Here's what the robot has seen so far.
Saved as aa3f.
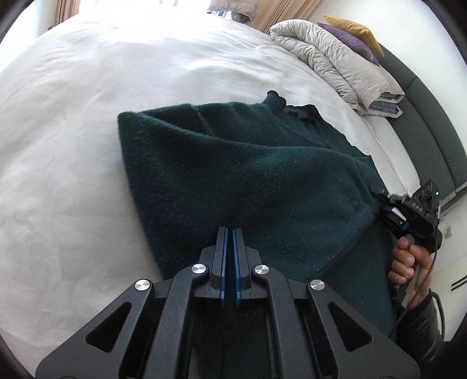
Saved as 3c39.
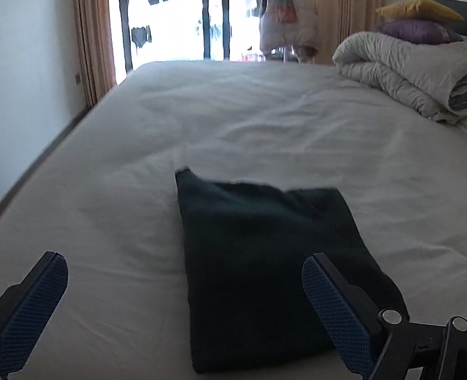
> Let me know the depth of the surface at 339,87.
120.4 cm
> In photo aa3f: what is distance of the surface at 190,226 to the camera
11.7 cm
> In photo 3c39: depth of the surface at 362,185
55.1 cm
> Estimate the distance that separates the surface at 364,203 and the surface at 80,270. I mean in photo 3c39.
48.5 cm
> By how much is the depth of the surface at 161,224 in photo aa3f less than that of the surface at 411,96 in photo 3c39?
92.8 cm
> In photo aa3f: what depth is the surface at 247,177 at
14.7 cm
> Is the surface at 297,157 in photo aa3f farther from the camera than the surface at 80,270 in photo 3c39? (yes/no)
no
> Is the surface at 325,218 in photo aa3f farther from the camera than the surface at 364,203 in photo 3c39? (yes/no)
no
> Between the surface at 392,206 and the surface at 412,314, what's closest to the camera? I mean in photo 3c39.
the surface at 412,314
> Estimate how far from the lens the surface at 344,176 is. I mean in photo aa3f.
23.0 cm
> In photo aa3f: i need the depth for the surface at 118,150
12.3 cm
